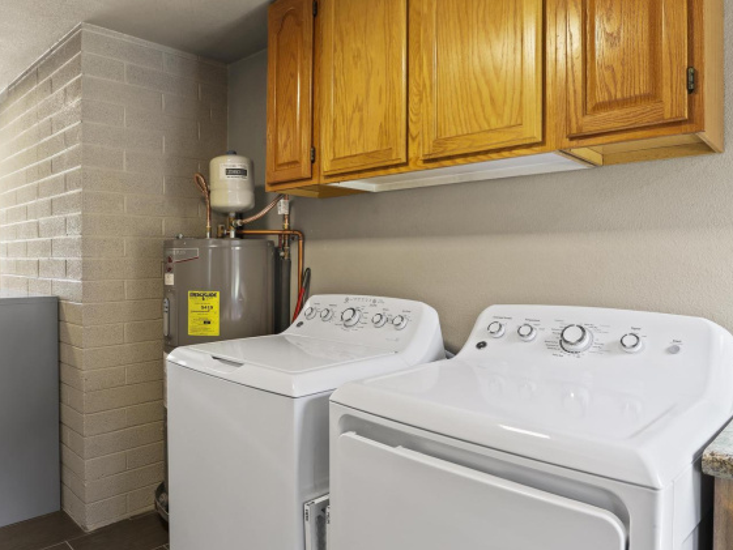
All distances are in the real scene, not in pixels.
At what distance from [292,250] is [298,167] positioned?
64 cm

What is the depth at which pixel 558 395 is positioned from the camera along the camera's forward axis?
1.30 meters

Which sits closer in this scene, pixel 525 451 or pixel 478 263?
pixel 525 451

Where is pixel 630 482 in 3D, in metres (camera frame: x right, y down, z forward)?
(0.40, 0.32, 0.95)

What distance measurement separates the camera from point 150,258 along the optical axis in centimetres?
265

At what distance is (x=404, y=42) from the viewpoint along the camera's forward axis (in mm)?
1775

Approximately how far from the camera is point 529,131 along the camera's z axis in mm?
1527

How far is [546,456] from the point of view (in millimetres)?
1033

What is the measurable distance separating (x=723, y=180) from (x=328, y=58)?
48.2 inches

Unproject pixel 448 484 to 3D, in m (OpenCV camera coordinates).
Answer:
(0.15, 0.40, 1.12)

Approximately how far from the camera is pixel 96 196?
2.44 m

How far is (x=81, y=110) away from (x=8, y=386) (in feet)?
4.34

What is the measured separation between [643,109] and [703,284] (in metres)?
0.50

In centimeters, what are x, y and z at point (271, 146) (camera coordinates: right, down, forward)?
(-38, -51, 222)

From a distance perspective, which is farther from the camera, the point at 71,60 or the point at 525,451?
the point at 71,60

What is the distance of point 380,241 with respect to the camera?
2307 millimetres

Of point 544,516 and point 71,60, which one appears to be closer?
point 544,516

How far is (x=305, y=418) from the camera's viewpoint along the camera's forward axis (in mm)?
1460

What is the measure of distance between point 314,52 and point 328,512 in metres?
1.53

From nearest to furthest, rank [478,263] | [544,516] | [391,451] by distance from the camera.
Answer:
[544,516] < [391,451] < [478,263]

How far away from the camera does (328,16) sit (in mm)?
1995

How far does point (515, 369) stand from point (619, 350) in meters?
0.25

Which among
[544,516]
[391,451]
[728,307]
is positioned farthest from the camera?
[728,307]
